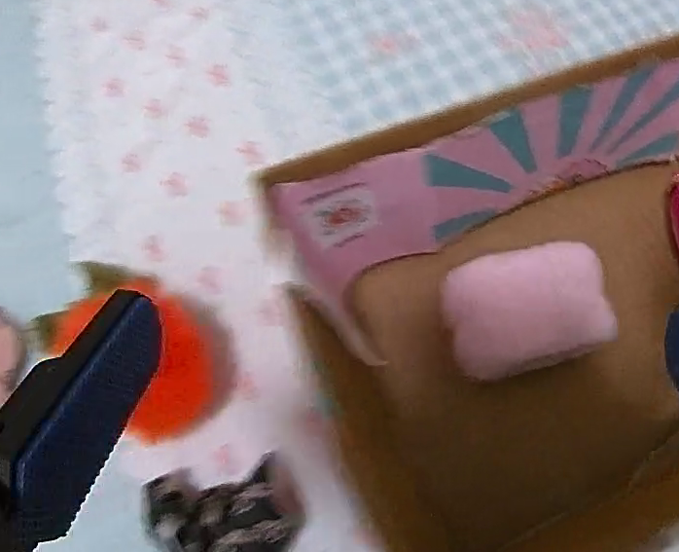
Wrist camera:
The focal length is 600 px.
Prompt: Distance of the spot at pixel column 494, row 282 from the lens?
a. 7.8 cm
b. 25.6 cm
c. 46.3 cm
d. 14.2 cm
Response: b

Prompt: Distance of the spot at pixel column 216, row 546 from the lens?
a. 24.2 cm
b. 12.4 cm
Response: a

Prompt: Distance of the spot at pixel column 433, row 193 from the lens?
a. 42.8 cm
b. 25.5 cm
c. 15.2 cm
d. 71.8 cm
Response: b

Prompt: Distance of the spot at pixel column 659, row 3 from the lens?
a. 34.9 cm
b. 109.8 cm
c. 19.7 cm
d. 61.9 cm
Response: a

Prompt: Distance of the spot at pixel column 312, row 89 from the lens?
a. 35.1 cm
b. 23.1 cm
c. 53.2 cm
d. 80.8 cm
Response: a

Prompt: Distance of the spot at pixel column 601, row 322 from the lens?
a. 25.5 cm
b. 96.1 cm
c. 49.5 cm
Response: a

